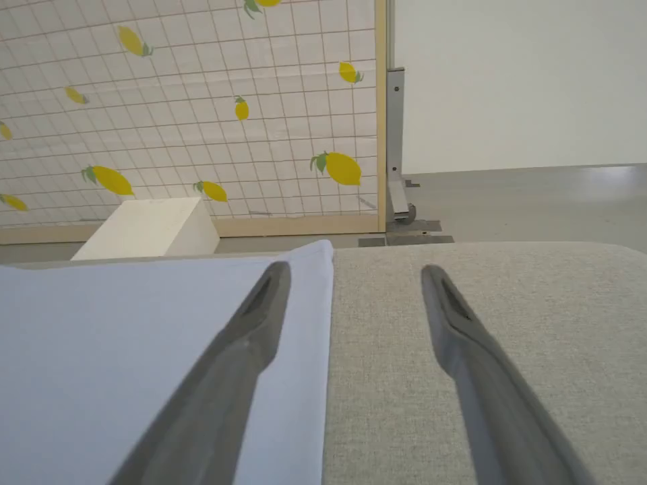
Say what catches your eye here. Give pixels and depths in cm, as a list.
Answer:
- garment (81, 350): 27.7 cm
- lemon-print screen (114, 101): 73.6 cm

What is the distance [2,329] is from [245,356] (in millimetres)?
363

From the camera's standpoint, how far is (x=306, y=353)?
25.0 cm

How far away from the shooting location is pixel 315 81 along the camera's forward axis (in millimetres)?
670

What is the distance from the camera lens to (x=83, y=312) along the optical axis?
0.313 metres

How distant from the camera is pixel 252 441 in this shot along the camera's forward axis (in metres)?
0.204

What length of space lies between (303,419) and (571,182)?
117.9 cm

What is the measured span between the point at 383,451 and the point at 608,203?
1.098 metres

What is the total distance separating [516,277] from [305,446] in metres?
0.233

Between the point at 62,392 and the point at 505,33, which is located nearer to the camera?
the point at 62,392

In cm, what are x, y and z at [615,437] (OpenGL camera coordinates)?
(18.1, -12.2, -18.8)

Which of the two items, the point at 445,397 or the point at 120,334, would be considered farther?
the point at 120,334

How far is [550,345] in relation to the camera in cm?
23.8

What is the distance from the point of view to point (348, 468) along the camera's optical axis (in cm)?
18.7

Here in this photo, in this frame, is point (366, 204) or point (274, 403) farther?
point (366, 204)

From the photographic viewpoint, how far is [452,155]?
0.952m

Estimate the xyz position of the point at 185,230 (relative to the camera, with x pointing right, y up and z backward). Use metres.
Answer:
(-0.330, 0.028, -0.811)

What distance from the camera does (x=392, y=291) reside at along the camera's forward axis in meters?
0.294
